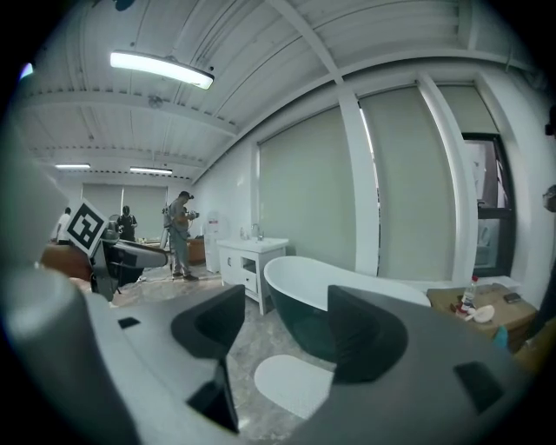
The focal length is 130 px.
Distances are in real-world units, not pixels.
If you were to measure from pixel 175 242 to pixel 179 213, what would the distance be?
0.547 metres

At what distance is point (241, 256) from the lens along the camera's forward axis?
5.047ft

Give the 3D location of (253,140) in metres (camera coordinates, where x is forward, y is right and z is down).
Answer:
(2.250, -0.548, -1.546)

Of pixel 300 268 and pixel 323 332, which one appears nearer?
pixel 323 332

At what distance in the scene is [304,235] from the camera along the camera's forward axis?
5.590 feet

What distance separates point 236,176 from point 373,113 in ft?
8.128

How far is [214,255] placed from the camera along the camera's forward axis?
2.598 meters

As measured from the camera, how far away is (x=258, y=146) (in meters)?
2.331

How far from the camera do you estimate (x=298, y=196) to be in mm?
1764

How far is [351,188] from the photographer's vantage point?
131.6 centimetres

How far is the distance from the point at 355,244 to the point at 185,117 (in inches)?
117.20

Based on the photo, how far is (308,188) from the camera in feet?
5.451

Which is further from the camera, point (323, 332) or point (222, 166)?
point (222, 166)

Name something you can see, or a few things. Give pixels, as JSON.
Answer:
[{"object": "mat", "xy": [291, 382]}]

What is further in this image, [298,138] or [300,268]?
[298,138]

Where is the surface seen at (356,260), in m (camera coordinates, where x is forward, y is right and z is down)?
(1.154, 0.731, 0.384)

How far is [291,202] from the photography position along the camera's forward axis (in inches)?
72.50

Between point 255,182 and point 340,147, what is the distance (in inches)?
59.32
